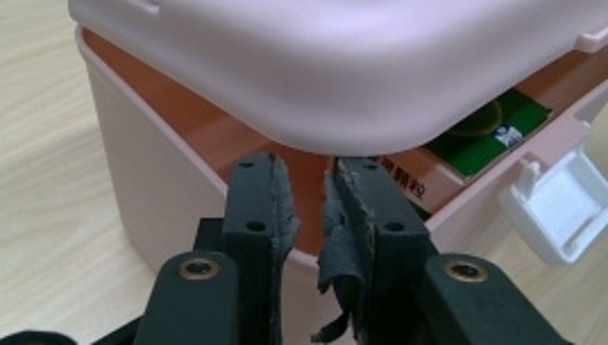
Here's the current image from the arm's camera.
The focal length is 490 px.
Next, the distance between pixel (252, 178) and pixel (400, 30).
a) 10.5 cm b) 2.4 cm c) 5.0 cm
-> c)
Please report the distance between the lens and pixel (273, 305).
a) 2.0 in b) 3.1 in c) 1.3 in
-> b)
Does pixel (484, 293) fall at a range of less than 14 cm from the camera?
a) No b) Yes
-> b)
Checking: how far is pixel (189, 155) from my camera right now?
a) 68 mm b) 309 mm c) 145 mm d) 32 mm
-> c)
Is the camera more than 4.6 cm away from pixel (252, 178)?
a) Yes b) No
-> a)
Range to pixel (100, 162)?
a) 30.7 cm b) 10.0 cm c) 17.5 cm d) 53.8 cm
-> a)
